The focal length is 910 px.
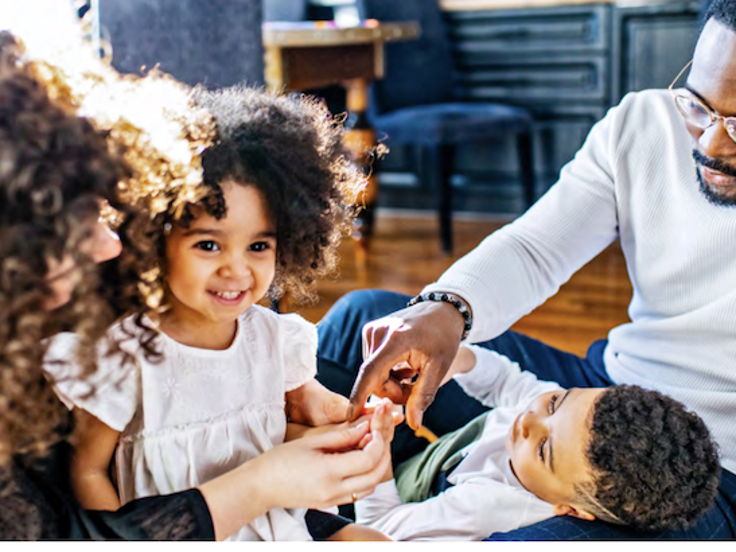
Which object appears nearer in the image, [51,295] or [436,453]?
[51,295]

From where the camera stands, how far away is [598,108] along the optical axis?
4171 mm

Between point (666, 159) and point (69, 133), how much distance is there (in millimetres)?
1087

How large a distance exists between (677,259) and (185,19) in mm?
1182

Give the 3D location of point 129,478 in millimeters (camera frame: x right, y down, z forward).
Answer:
(-283, 241, 1089)

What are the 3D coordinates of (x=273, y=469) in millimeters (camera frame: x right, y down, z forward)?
(-104, 214, 1015)

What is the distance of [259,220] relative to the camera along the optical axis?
1082mm

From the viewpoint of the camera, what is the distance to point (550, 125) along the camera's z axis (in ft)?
14.1

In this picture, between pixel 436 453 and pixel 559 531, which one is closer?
pixel 559 531

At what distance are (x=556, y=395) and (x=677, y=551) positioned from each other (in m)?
0.56

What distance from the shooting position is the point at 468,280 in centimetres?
148

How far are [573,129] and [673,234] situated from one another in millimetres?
2807

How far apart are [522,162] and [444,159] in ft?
1.51

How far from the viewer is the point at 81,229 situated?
0.78m

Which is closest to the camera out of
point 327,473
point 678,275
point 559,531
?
point 327,473

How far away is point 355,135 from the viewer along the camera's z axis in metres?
3.41

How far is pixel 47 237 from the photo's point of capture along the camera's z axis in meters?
0.77

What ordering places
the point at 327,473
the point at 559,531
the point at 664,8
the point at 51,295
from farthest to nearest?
the point at 664,8 → the point at 559,531 → the point at 327,473 → the point at 51,295

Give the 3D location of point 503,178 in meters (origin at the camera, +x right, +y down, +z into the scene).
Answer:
(0.66, -0.47, 4.44)

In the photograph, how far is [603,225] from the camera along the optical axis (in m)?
1.65

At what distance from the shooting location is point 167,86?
3.48ft

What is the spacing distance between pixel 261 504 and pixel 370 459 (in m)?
0.14

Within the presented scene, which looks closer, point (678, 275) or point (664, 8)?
point (678, 275)
